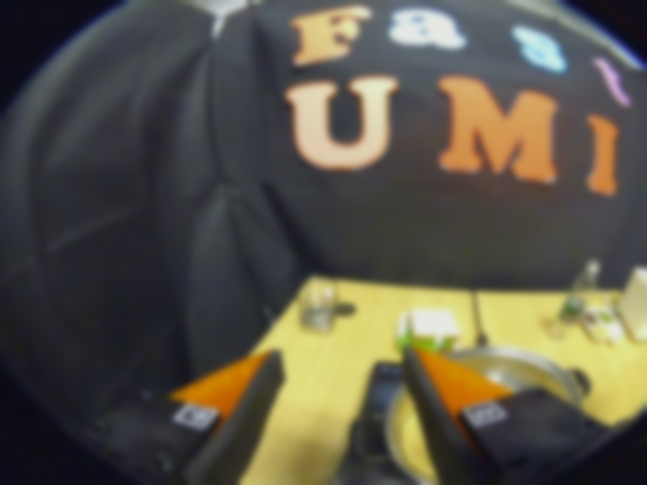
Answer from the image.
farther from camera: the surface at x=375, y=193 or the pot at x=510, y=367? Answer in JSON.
{"value": "surface at x=375, y=193"}

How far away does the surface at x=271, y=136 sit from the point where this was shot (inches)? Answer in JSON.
{"value_in": 28.3}

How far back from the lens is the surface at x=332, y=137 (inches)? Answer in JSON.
{"value_in": 26.0}

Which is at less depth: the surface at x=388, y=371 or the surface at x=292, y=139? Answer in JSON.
{"value": "surface at x=388, y=371"}

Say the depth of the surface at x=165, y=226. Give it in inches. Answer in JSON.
{"value_in": 23.0}

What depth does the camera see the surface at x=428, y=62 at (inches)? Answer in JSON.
{"value_in": 17.5}

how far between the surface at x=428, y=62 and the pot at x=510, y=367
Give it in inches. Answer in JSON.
{"value_in": 31.2}

